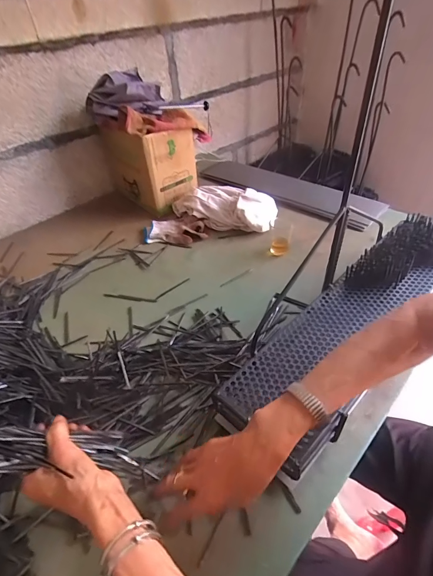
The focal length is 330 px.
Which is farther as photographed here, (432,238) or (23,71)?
(23,71)

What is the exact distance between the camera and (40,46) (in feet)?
2.77

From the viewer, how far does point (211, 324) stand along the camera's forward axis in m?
0.67

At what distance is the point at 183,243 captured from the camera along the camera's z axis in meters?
0.90

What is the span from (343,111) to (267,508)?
4.520 feet

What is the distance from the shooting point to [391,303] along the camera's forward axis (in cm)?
57.1

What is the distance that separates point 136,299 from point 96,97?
58.2 centimetres

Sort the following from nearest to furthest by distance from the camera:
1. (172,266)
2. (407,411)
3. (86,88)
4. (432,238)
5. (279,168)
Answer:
(432,238) < (172,266) < (86,88) < (407,411) < (279,168)

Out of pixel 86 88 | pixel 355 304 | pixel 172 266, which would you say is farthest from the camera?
pixel 86 88

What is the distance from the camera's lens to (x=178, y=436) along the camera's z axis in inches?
19.72

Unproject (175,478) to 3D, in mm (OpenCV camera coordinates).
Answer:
(-47, 223, 385)

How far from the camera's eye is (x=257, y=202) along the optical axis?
0.90 metres

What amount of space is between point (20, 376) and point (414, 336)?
1.951ft

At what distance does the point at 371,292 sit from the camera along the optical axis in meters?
0.59

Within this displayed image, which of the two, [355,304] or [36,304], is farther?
[36,304]

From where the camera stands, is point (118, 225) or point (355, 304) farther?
point (118, 225)

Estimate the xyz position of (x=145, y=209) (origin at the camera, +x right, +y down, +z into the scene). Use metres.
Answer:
(-0.223, -0.248, 1.045)

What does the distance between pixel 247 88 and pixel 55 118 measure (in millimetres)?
944

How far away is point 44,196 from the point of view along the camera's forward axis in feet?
3.31

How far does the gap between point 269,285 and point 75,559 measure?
22.21 inches

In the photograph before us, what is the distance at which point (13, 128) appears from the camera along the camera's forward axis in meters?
0.89

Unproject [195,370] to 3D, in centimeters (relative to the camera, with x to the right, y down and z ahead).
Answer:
(-3.7, 14.6, 58.5)

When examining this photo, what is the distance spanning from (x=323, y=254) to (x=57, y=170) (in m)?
0.81
